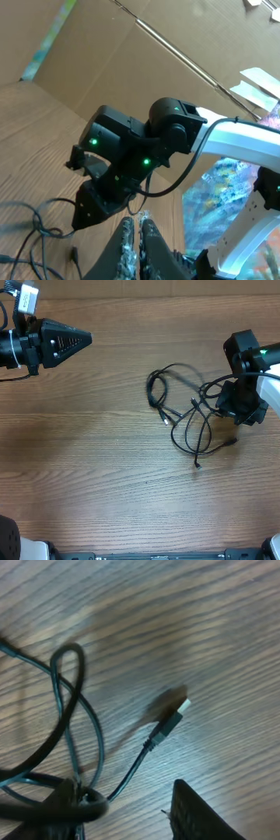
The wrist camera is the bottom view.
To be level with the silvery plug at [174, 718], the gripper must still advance 0.102 m.
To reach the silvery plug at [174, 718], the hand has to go right.
